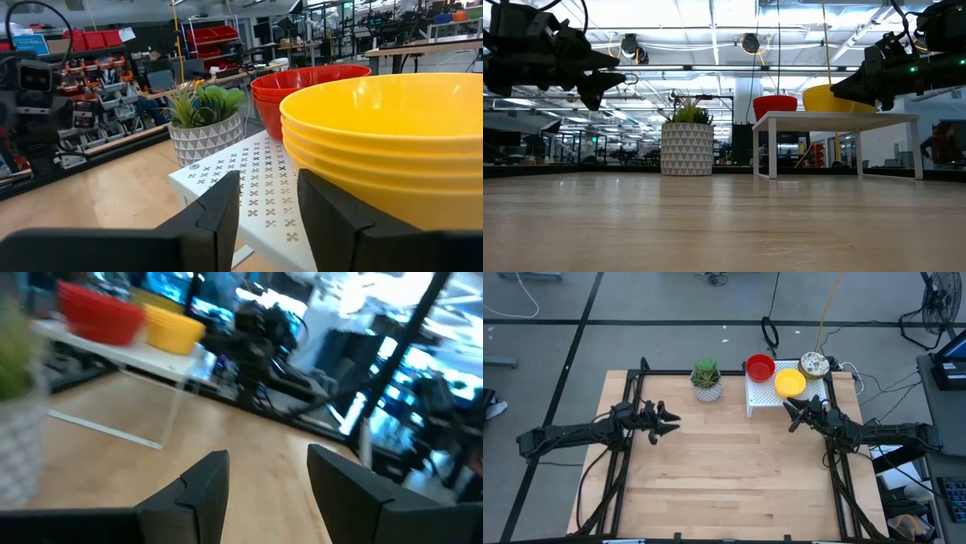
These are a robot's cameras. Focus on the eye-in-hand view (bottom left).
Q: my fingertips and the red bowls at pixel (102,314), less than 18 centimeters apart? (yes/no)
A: No
